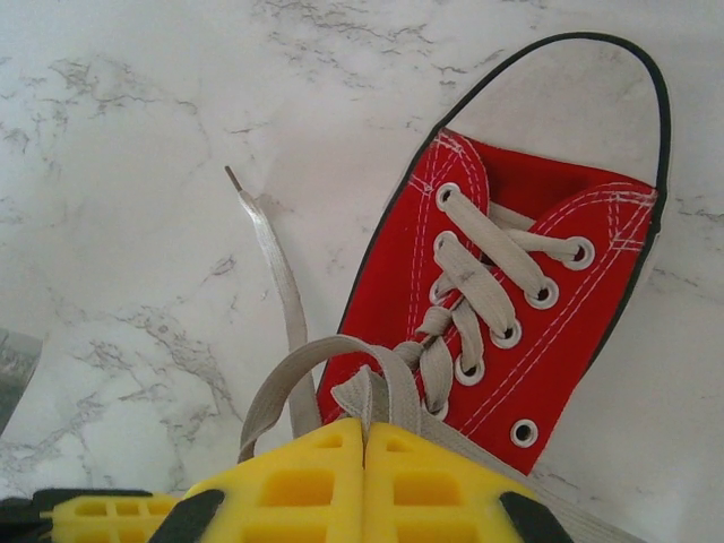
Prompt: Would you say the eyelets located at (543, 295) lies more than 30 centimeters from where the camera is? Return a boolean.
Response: false

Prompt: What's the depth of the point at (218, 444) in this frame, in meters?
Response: Estimated at 0.198 meters.

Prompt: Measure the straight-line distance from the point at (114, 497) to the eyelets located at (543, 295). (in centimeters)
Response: Somewhere around 17.0 centimeters.

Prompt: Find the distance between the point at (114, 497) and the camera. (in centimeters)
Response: 16.7 centimeters, roughly.

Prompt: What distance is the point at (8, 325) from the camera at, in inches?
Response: The camera is 10.0 inches from the point at (8, 325).

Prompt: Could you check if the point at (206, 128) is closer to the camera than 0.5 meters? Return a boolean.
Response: true

